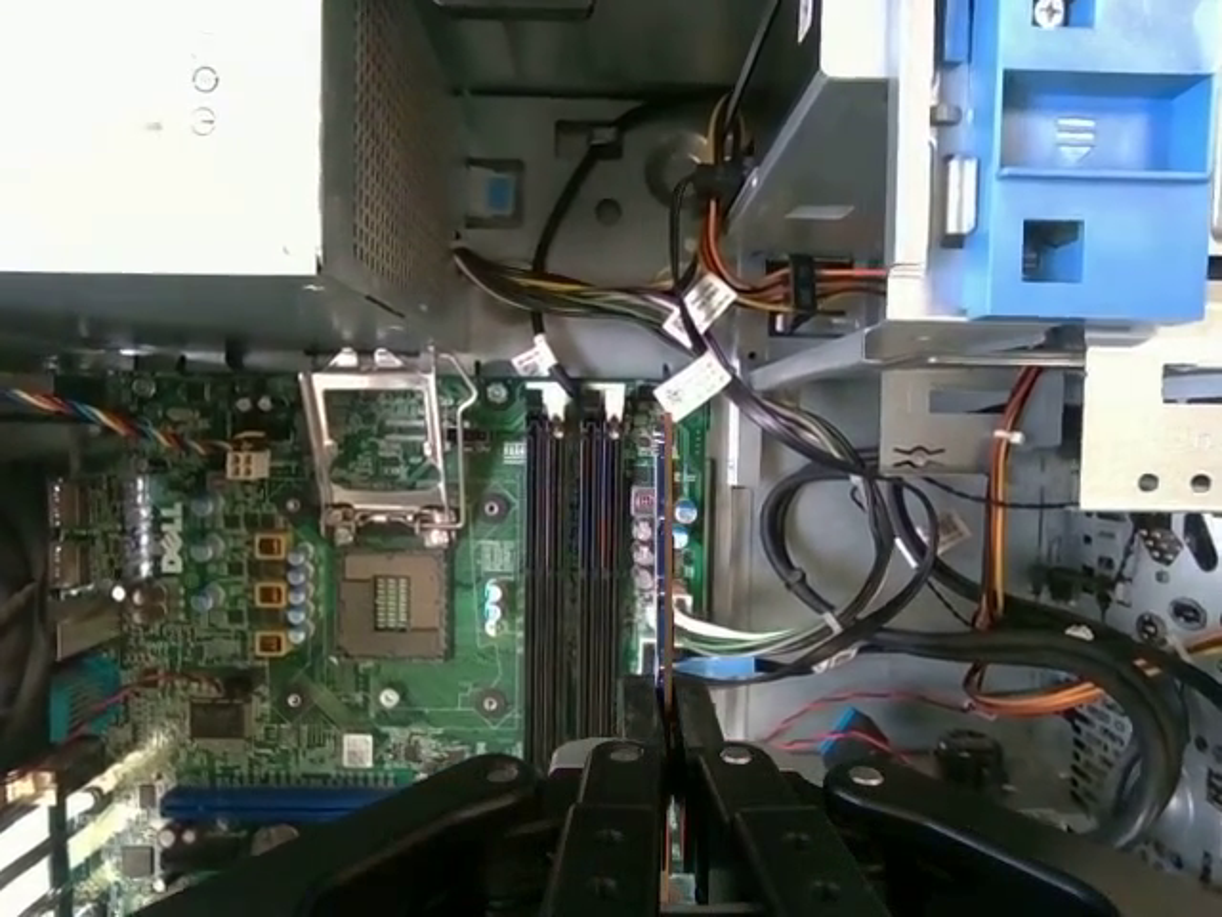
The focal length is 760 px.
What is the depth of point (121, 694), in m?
0.29
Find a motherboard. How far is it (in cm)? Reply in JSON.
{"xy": [210, 631], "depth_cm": 28.8}
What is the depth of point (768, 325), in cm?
28.7
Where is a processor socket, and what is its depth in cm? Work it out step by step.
Location: (394, 602)
Edge pixels: (338, 604), (447, 604)
Apparent size = 447 - 338 = 109 px
Actual size ≈ 4.1 cm
Distance = focal length * actual size / apparent size = 760 * 4.1 / 109 = 28.6 cm
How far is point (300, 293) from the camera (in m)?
0.16
